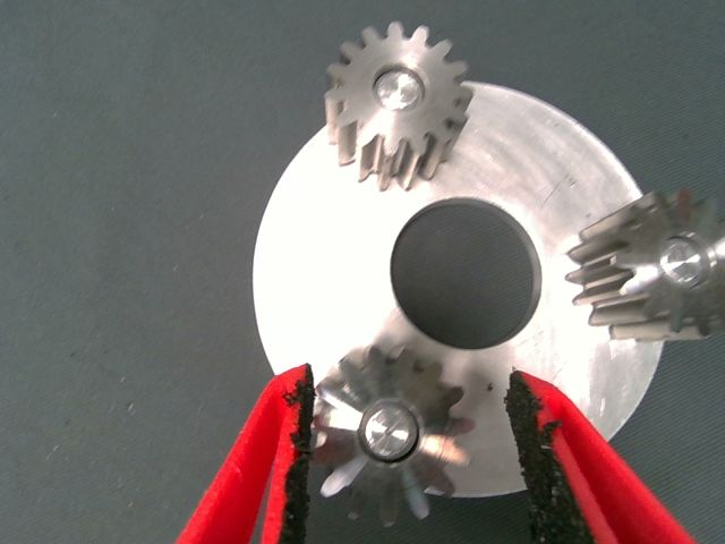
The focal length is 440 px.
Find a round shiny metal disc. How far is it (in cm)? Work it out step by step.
Location: (525, 159)
Edge pixels: (295, 157), (642, 395)
Size in the image = sqrt((642 - 295)^2 + (395 - 157)^2) = 421 px
Actual size ≈ 13.7 cm
Depth = focal length * actual size / size in the image = 440 * 13.7 / 421 = 14.3 cm
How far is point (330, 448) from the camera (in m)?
0.101
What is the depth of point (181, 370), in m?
0.134
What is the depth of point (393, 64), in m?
0.124
